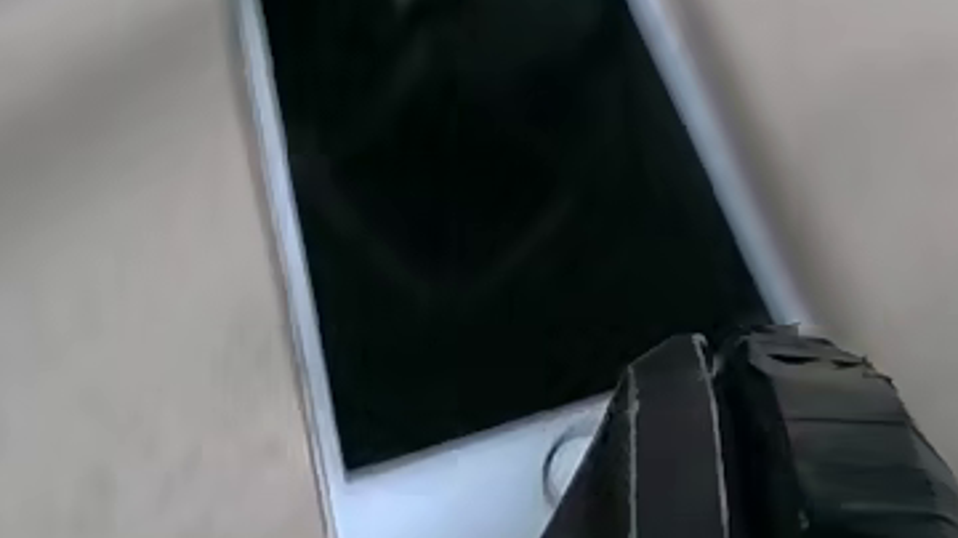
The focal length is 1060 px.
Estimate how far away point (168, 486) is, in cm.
12.9
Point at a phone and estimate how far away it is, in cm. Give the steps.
Location: (525, 249)
Opposite edges: (282, 273), (705, 99)
Span in pixels = √((705 − 282)² + (273 − 99)²) = 457 px
True span ≈ 6.1 cm
Distance from the camera = focal length × true span ÷ span in pixels = 1060 × 6.1 ÷ 457 = 14.1 cm
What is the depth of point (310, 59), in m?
0.147
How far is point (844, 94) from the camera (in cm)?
14.7
